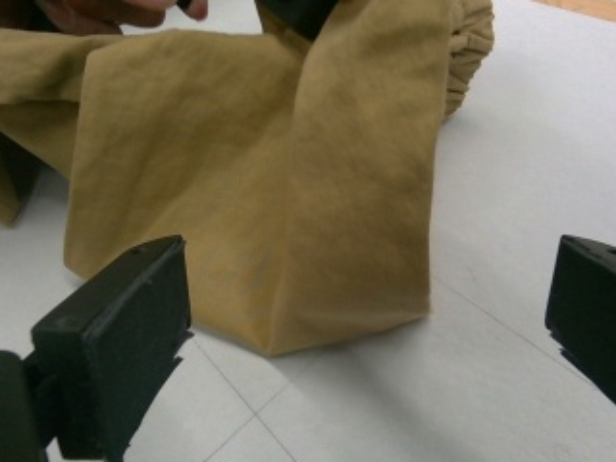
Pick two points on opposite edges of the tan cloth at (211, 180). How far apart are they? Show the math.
True size ≈ 12.1 cm
Edge pixels: (204, 33), (220, 331)
Size in pixels = √((220 - 204)² + (331 - 33)²) = 298 px
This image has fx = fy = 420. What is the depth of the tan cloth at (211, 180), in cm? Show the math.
Distance = focal length × true size / size in pixels = 420 × 12.1 / 298 = 17.1 cm
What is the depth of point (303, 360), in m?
0.17
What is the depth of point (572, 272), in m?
0.09
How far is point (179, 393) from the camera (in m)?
0.16
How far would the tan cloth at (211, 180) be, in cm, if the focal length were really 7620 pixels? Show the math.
Distance = focal length × true size / size in pixels = 7620 × 12.1 / 298 = 309.4 cm
